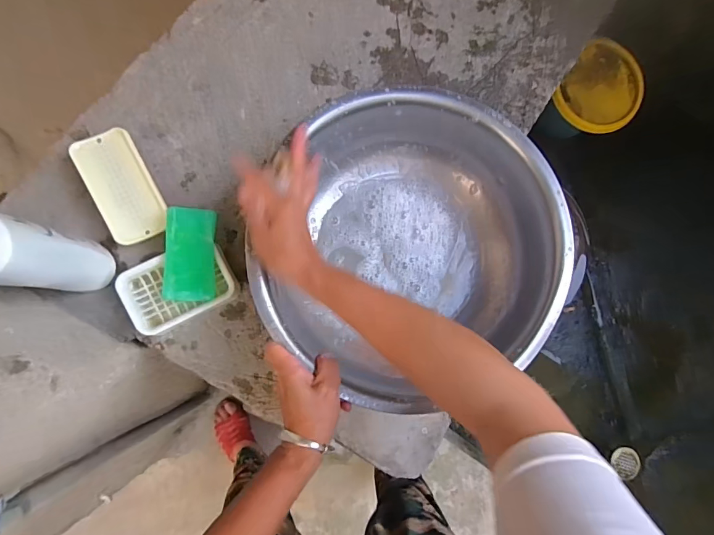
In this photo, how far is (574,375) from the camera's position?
1437 mm

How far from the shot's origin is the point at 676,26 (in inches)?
48.16

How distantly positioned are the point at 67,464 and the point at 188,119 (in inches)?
18.43

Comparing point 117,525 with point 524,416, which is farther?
point 117,525

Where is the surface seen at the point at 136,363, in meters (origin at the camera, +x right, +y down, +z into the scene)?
(-0.284, 0.125, 0.557)

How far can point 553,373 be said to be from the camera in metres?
1.451

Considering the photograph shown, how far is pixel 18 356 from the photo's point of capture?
0.352 m

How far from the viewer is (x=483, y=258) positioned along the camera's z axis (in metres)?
0.546

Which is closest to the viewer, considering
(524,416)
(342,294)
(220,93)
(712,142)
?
(524,416)

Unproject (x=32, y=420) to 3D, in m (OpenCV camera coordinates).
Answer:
(-0.309, 0.147, 0.420)

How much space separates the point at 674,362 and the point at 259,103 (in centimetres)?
165.4

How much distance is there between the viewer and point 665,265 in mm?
1398

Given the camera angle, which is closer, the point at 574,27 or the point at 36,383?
the point at 36,383

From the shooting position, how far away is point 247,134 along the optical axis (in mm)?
558

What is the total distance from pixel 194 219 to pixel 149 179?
0.082m

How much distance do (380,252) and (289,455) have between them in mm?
275

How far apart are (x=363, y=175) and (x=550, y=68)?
0.356m

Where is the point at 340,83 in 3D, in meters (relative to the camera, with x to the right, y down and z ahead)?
(-0.021, -0.258, 0.574)

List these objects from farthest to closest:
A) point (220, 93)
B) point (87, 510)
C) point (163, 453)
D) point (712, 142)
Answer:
point (712, 142), point (163, 453), point (87, 510), point (220, 93)

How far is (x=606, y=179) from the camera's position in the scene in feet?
4.683

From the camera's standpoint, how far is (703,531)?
1364 mm

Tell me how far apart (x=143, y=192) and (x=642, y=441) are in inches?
69.33

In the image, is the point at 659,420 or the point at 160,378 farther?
the point at 659,420
